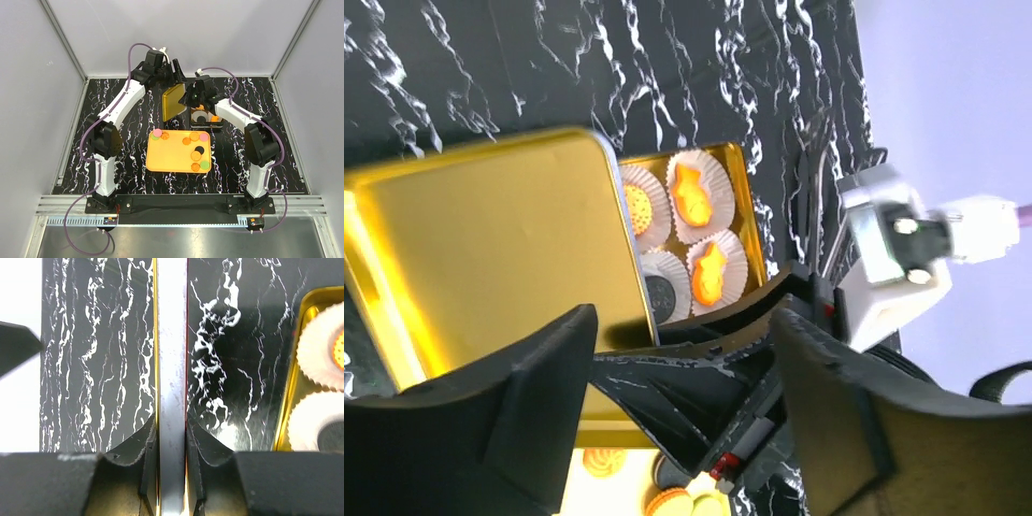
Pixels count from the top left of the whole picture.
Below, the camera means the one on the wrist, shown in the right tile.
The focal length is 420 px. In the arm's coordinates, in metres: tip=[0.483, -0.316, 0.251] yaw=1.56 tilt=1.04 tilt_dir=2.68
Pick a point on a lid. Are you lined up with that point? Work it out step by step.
Lid: pixel (485, 258)
Going straight down, the gripper lands at: (514, 290)
Offset right in the image ≈ -0.042 m
Offset up in the image ≈ 0.023 m
Image right, in the arm's axes = (cos(yaw), sin(yaw)) = (cos(1.56), sin(1.56)) = (0.011, 1.000)
Image up, in the arm's axes = (-sin(yaw), cos(yaw)) = (-1.000, 0.011)
Move = offset right · image right + offset up · image up = -0.042 · (0.011, 1.000) + 0.023 · (-1.000, 0.011) = (-0.023, -0.042) m
Target = tip + move = (0.483, -0.316) + (-0.023, -0.042) = (0.460, -0.358) m
Distance to move = √((-0.023)² + (-0.042)²) = 0.048 m
Lined up (within 0.02 m)? 0.048 ≥ 0.02, so no
